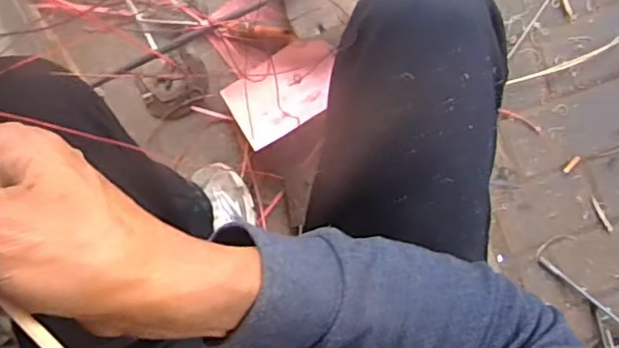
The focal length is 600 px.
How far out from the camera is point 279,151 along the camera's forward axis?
955 mm

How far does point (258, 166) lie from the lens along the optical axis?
3.195 feet

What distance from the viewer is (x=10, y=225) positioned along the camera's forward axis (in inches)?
9.35

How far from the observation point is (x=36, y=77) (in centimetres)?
58.3

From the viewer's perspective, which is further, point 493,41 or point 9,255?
point 493,41

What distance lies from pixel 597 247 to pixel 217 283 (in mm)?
1003

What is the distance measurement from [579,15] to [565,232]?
398 millimetres

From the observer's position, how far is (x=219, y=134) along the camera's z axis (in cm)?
97.6

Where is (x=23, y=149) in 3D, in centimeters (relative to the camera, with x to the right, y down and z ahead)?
(-11.6, -1.0, 25.4)

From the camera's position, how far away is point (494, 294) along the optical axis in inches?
13.81

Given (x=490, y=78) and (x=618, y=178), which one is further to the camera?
(x=618, y=178)

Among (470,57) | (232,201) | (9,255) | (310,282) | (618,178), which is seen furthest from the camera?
(618,178)

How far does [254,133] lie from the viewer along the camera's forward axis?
0.898 m

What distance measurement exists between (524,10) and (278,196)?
1.820 feet

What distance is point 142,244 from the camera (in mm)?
256

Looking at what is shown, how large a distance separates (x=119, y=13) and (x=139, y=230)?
789mm

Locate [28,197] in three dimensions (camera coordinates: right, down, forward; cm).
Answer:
(-10.9, 0.9, 24.4)

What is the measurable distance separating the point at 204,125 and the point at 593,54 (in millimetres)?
692

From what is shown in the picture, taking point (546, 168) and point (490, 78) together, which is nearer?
point (490, 78)

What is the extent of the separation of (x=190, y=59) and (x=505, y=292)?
72.5 cm

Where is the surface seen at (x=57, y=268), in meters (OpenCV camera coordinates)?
(-0.096, 0.036, 0.240)

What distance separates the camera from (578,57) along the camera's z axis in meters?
1.033

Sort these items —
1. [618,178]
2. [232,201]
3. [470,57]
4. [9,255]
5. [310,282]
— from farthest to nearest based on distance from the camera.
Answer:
[618,178]
[232,201]
[470,57]
[310,282]
[9,255]
